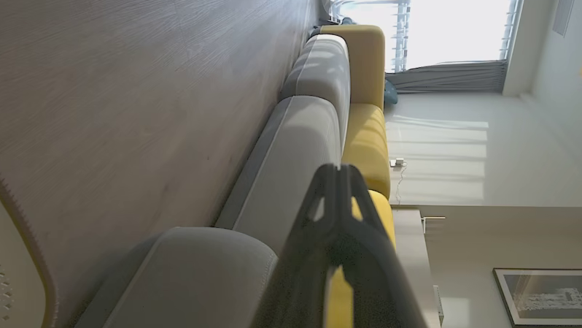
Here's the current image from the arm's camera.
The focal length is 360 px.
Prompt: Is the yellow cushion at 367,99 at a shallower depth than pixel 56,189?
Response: No.

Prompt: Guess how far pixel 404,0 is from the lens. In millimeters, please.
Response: Around 3526 mm.

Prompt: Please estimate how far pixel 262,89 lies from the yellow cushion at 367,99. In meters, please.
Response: Close to 1.552 m.

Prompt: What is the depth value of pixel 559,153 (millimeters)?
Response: I'd say 3006 mm.

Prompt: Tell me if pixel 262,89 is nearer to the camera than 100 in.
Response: Yes.

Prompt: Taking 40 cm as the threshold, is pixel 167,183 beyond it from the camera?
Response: Yes.

